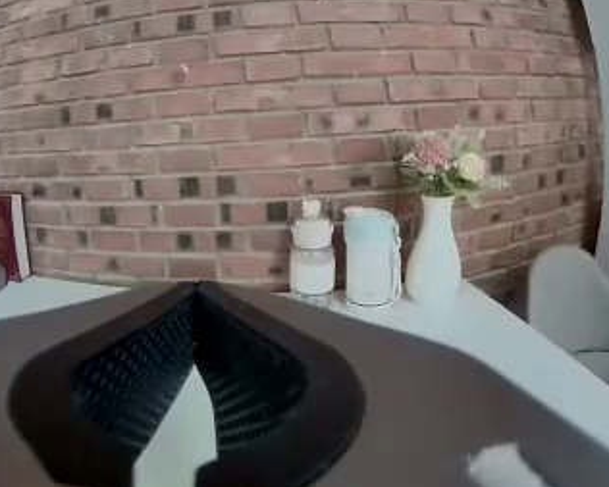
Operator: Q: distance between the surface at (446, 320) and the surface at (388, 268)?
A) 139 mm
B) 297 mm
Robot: A
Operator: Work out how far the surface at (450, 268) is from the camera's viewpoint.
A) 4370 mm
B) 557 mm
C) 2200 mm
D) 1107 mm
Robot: B
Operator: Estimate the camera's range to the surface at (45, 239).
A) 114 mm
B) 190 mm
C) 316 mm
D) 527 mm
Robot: D
